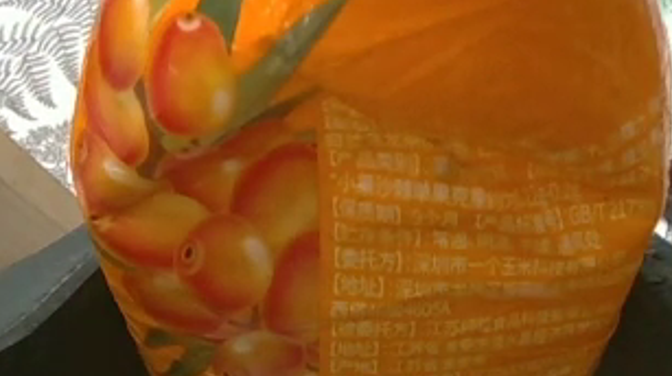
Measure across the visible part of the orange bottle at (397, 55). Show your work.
Actual size ≈ 5.7 cm
Endpoints: (88, 55), (666, 55)
Size in the image = 666 - 88 = 578 px
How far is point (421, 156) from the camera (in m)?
0.079
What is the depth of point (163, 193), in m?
0.081
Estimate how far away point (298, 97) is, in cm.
7.5
